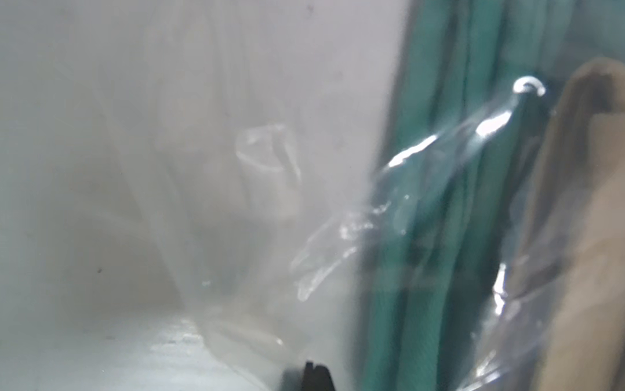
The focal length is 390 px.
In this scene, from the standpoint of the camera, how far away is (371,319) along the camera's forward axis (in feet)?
0.43

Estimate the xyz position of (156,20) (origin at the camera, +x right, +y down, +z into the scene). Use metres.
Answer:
(-0.035, -0.037, 0.084)

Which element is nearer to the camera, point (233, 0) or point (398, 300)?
point (233, 0)

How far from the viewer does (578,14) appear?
11.1 centimetres

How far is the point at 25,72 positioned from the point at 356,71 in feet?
0.25

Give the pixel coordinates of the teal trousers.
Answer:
[451,181]

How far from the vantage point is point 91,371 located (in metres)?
0.10

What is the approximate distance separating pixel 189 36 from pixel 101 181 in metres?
0.04

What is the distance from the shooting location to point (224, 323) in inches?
4.46

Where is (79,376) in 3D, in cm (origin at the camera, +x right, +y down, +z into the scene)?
(-5.7, 4.1, 9.8)

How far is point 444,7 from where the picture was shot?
0.11 m

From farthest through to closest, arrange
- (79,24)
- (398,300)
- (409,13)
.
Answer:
1. (398,300)
2. (409,13)
3. (79,24)

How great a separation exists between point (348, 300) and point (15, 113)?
0.324 ft

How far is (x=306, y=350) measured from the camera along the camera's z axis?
0.13 m

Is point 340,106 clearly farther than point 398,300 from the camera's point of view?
No

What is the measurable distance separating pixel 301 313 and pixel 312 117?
5.7 centimetres

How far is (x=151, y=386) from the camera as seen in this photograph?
10.8 centimetres

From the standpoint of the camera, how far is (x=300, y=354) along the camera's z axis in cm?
12.7
